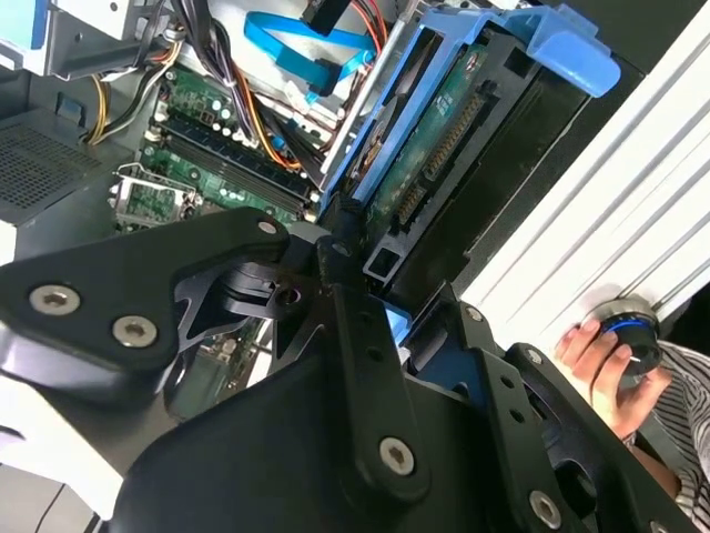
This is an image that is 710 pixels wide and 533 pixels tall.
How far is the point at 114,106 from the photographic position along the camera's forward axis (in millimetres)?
378

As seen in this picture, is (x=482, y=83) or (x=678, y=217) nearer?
(x=482, y=83)

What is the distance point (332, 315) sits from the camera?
0.091m

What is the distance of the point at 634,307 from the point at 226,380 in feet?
1.375

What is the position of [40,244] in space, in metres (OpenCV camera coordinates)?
(-0.227, -0.013, 0.315)

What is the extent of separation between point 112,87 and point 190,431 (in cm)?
40.0

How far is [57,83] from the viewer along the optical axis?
0.377 m

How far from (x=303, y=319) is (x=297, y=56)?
122mm

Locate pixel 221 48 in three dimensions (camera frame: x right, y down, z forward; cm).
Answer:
(-8.7, -14.1, 28.7)

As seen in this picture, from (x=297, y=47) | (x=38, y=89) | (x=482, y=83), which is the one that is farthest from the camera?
(x=38, y=89)

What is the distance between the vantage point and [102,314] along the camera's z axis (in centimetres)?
6.8

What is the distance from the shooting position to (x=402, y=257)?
0.135 m

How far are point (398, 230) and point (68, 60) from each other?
8.66 inches

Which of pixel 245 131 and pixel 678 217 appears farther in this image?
pixel 678 217

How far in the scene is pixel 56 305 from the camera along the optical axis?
0.066 metres

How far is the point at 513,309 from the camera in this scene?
0.469 m

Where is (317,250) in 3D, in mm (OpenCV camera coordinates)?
(-9, -3, 117)

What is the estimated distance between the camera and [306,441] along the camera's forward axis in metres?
0.070

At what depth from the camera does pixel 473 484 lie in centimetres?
7.5

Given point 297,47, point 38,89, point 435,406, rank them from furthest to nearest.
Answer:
1. point 38,89
2. point 297,47
3. point 435,406

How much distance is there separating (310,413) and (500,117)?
0.089m

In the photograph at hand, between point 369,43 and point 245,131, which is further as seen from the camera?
point 245,131

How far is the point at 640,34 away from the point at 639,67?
0.49 inches
